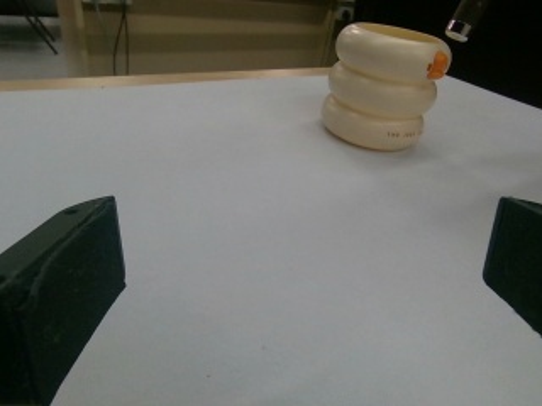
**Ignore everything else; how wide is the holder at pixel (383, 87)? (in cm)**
Probably around 9.9 centimeters.

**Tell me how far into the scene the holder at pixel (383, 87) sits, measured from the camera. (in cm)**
About 31.5 centimeters.

